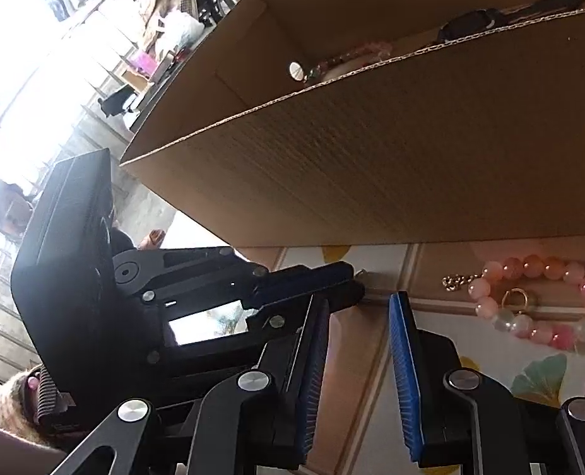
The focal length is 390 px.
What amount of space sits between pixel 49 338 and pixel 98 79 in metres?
2.652

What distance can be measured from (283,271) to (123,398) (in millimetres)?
104

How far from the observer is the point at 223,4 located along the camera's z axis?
1724mm

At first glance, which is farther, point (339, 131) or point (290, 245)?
point (290, 245)

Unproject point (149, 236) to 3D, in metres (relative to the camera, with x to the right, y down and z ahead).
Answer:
(-0.620, 0.001, 1.600)

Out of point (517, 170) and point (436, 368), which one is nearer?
point (436, 368)

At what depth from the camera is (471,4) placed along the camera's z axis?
245mm

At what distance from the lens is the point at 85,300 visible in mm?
112

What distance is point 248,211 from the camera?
0.740 ft

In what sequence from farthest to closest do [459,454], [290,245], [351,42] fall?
[351,42], [290,245], [459,454]

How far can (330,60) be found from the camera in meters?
0.357

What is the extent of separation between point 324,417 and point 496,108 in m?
0.158

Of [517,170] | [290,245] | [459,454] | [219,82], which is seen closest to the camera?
[459,454]

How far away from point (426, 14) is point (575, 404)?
313mm

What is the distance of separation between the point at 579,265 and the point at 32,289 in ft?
0.636

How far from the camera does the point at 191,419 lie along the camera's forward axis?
0.077 metres

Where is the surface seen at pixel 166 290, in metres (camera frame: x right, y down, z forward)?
(-0.069, 0.029, 0.201)

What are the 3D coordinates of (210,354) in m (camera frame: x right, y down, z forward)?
(-0.038, 0.052, 0.167)

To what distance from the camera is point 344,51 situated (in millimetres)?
344

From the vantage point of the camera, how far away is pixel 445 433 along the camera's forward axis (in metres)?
0.067

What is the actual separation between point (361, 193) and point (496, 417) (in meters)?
0.115

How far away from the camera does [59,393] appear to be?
127 millimetres

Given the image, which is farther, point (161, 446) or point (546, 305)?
point (546, 305)
